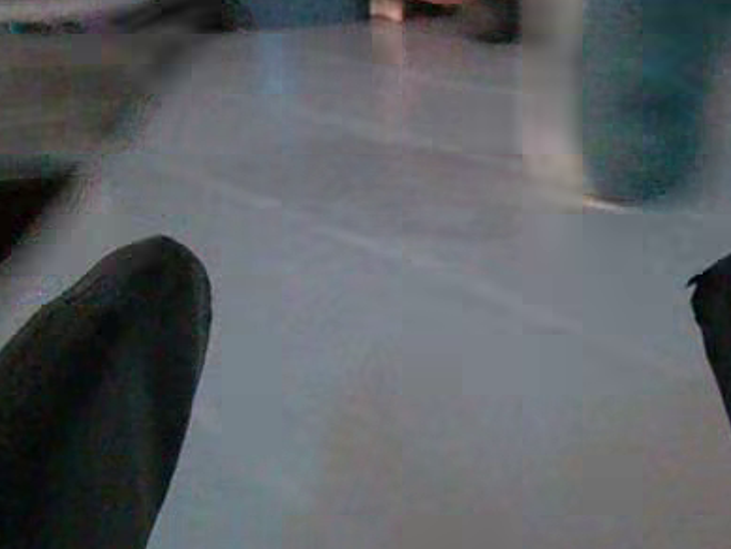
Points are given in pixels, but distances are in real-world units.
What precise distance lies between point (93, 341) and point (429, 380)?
163 millimetres

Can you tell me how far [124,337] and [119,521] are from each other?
0.059 ft

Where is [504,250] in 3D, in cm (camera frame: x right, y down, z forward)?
(5.5, -0.9, 29.8)

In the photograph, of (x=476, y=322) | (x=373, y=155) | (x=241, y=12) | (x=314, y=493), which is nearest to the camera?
(x=314, y=493)

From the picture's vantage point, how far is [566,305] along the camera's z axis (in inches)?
10.13

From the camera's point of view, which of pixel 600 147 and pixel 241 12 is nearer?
pixel 600 147

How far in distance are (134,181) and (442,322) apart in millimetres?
219

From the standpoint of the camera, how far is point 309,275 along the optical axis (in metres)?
0.297

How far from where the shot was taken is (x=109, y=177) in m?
0.414

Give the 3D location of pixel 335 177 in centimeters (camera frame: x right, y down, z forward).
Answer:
(-1.5, -4.9, 38.1)

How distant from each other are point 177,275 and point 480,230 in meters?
0.231

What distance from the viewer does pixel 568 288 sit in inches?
10.52

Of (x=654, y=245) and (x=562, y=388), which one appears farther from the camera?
(x=654, y=245)

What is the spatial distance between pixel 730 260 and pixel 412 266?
20.0 centimetres

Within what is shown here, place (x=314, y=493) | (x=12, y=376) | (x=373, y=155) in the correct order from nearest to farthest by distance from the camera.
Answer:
(x=12, y=376)
(x=314, y=493)
(x=373, y=155)

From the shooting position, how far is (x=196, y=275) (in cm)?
10.2

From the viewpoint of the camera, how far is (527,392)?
21.7 centimetres

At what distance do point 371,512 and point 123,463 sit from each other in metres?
0.114

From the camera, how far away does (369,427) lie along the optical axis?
0.212m

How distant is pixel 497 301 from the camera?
0.871 ft

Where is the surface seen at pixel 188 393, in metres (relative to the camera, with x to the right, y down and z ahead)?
(-0.022, 0.015, 0.098)

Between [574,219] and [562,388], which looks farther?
[574,219]

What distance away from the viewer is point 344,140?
42.9cm
